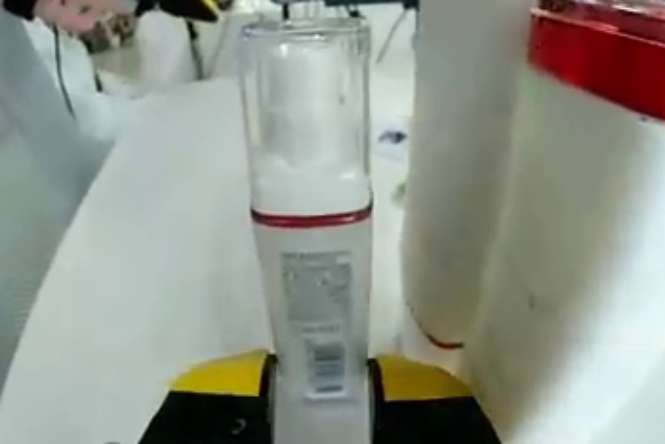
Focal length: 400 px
depth to the small white bottle at (303, 67) (centimeters) = 7.2
true width of the small white bottle at (303, 67) (centimeters) = 2.5
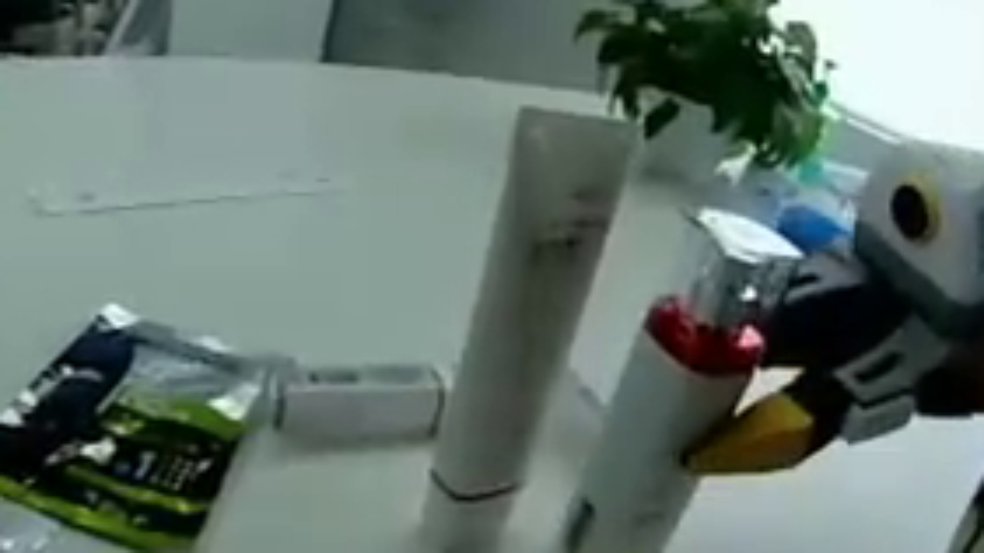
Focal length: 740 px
depth to the potted plant (centimeters) = 95.3
true width of the tall white tube at (562, 190) (centimeters) = 3.8
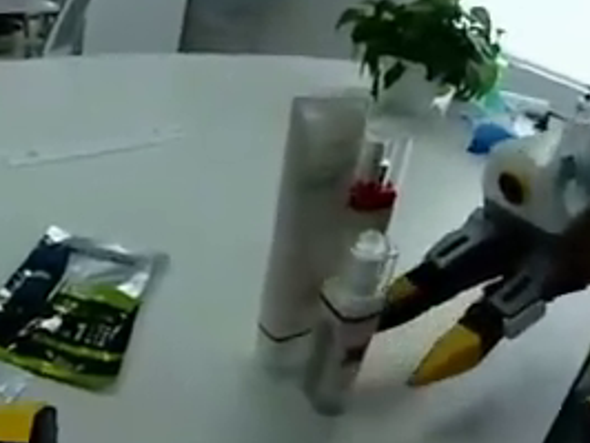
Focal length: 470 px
depth to the small white bottle at (353, 291) (centimeters) = 24.8
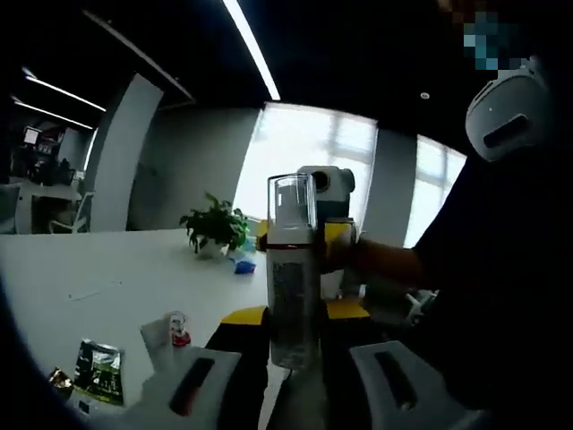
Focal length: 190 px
depth to the bottle (centimeters) = 9.7
